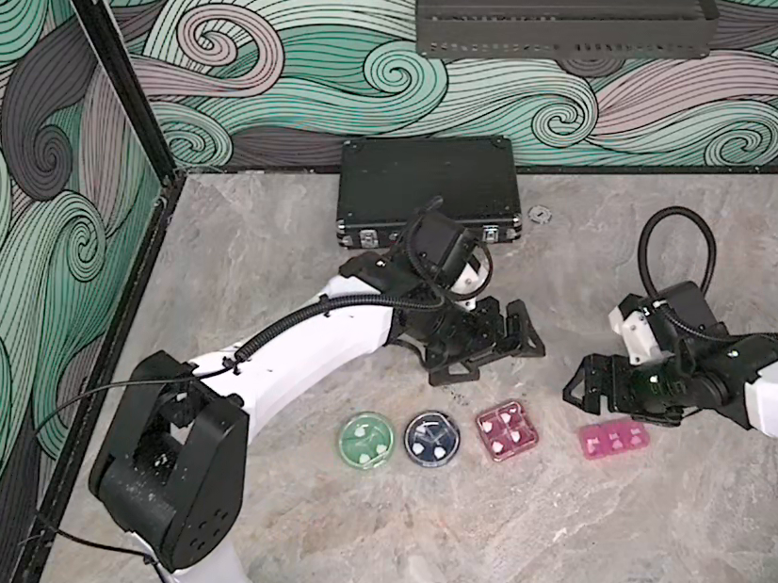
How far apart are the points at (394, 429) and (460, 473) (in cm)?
10.4
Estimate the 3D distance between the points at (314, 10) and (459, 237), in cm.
53.4
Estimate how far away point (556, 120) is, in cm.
120.9
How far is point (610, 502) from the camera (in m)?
0.861
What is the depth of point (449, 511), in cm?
85.6
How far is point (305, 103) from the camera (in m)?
1.182
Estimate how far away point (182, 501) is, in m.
0.453
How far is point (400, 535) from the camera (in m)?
0.838
